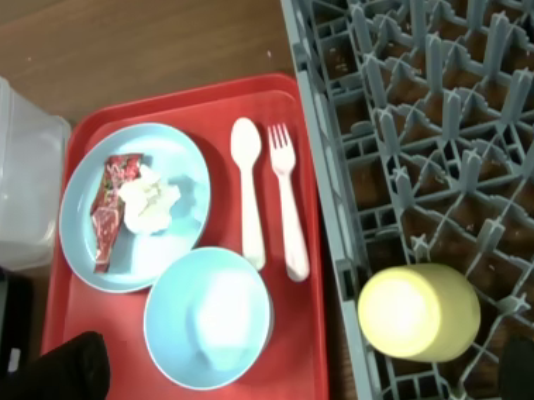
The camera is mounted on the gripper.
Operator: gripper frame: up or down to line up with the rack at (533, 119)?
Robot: It's down in the gripper's frame.
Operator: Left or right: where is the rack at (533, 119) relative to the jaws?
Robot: I'm going with right.
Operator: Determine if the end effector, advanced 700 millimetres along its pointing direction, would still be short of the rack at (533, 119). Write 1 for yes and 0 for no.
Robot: 0
